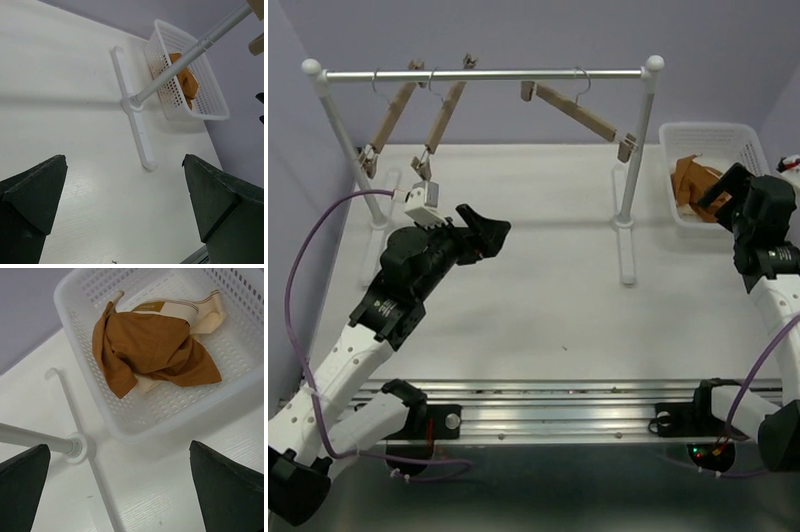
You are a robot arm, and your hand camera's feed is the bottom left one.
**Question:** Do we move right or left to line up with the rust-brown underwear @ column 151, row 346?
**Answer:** right

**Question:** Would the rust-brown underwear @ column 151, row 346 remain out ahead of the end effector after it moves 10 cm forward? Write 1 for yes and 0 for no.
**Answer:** 1

